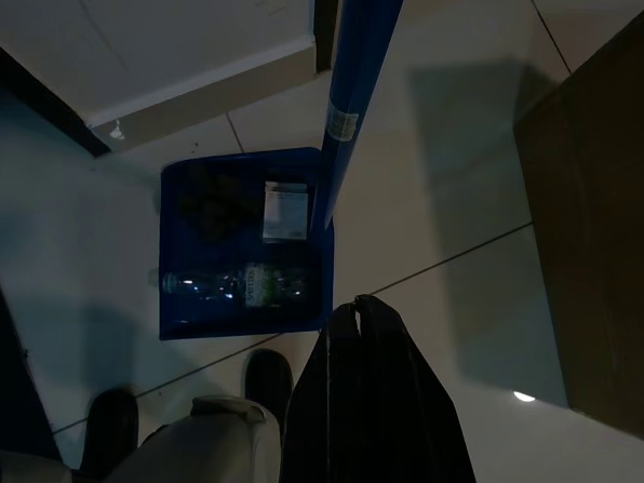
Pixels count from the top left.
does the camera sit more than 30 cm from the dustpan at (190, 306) yes
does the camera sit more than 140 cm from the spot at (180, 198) no
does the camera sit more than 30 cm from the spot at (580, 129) yes
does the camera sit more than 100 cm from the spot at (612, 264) no
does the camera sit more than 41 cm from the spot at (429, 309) yes
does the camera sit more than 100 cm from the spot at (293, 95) no
